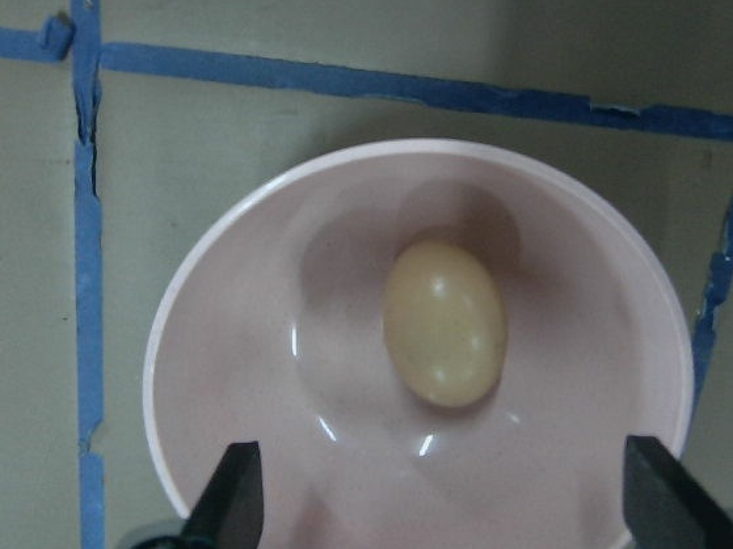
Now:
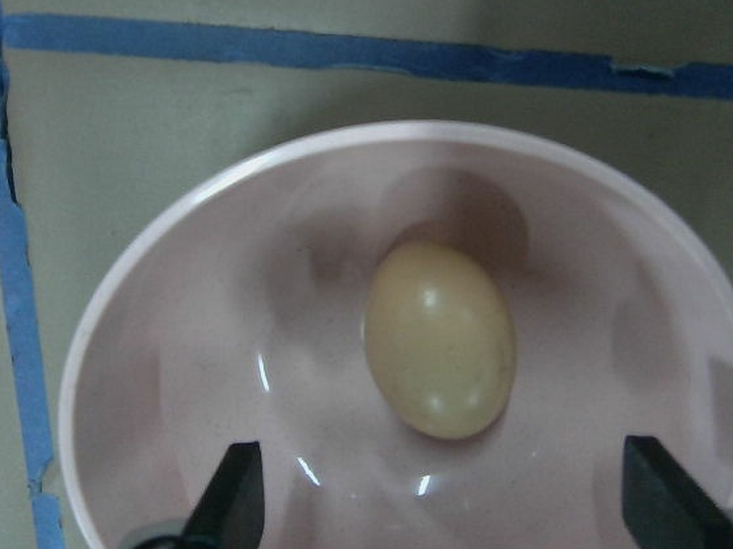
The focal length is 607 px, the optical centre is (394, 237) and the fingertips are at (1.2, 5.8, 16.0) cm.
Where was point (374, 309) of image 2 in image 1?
[391, 294]
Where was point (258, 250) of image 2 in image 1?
[297, 243]
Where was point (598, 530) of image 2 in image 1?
[571, 494]
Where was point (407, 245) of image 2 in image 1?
[420, 244]
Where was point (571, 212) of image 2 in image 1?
[554, 224]
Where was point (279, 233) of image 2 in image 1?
[315, 229]
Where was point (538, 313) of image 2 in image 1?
[526, 308]
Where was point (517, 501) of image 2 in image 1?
[504, 466]
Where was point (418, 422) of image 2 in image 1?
[423, 391]
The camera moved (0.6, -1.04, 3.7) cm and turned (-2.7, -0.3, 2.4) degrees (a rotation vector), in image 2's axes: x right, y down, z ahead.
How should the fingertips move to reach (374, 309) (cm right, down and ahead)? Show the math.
Match in image 1: (391, 294)
Lens distortion: small
With the camera's turn undone = (391, 294) rotated by (2.7, 0.3, -2.4) degrees = (396, 265)
Shift in y = 265 - 309 = -44 px
Pixels from centre = 265 - 237 = 28 px
Depth = (focal length * move down - pixels from centre * move ahead) / shift = (607 * (-1.04) - 28 * 3.7) / (-44) = (-631.28 - 103.6) / (-44) = -734.88 / (-44) = 16.7 cm
Right of the camera = (x - centre x) * depth / focal length = (374 - 394) * 16.7 / 607 = -0.6 cm
Down from the camera = (y - centre y) * depth / focal length = (309 - 237) * 16.7 / 607 = 2.0 cm
From the fingertips = (right, down, depth) - fingertips = (-0.6, 2.0, 16.7) - (1.2, 5.8, 16.0) = (-1.8, -3.8, 0.7) cm
Would closing now pinch that exact spot? no
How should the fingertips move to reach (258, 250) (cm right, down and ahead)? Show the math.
Match in image 1: (297, 243)
Lens distortion: small
With the camera's turn undone = (297, 243) rotated by (2.7, 0.3, -2.4) degrees = (300, 218)
Shift in x = 300 - 258 = 42 px
Pixels from centre = 300 - 394 = -94 px
Depth = (focal length * move right - pixels from centre * move ahead) / shift = (607 * 0.6 - (-94) * 3.7) / 42 = (364.2 - (-347.8)) / 42 = 712 / 42 = 17.0 cm
Right of the camera = (x - centre x) * depth / focal length = (258 - 394) * 17.0 / 607 = -3.8 cm
Down from the camera = (y - centre y) * depth / focal length = (250 - 237) * 17.0 / 607 = 0.4 cm
From the fingertips = (right, down, depth) - fingertips = (-3.8, 0.4, 17.0) - (1.2, 5.8, 16.0) = (-5.0, -5.4, 1.0) cm
Would closing now pinch that exact spot? no
